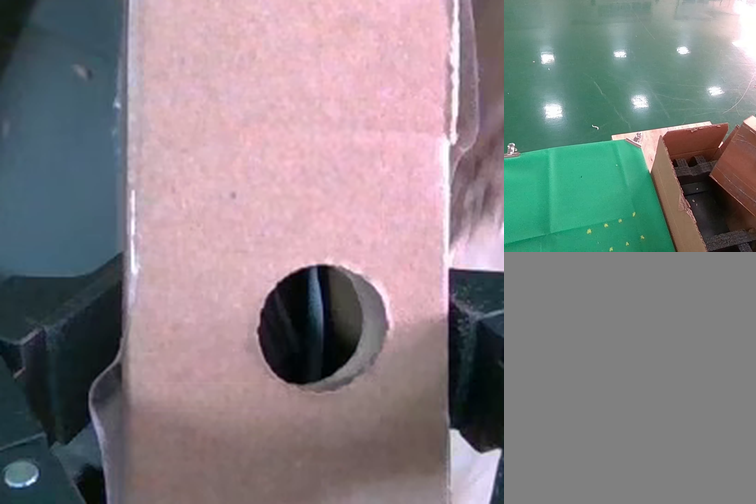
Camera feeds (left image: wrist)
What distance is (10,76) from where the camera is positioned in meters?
0.485

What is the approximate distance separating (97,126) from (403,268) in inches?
15.42

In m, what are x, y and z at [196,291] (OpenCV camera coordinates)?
(-0.008, 0.006, 0.122)

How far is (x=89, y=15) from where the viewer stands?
47.8cm

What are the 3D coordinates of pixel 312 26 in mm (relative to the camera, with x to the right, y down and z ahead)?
(9, -35, 122)

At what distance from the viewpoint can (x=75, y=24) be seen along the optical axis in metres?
0.478

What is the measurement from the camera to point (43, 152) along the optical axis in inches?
19.37

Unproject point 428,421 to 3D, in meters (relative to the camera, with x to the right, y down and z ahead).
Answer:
(0.028, 0.027, 0.129)

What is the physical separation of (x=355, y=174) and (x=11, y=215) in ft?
1.333

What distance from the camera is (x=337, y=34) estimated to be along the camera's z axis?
12.3cm

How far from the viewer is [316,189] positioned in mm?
124

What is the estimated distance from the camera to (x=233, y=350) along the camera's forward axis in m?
0.123

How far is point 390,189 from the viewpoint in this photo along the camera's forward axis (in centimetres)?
12.5

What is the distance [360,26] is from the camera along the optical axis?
0.123 m

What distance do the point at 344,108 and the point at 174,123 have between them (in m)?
0.026
